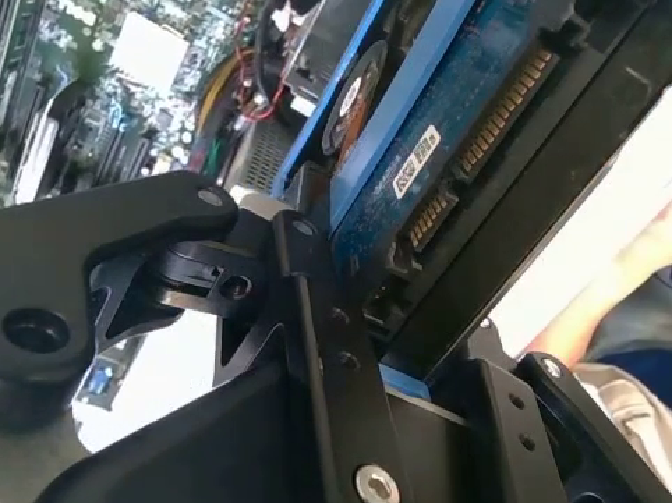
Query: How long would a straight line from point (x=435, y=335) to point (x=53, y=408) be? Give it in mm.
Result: Just about 69mm.
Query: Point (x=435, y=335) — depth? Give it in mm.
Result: That's 110mm.
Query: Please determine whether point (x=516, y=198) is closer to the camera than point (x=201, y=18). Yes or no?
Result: yes
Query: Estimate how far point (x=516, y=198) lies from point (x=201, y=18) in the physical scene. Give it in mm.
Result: Roughly 359mm.
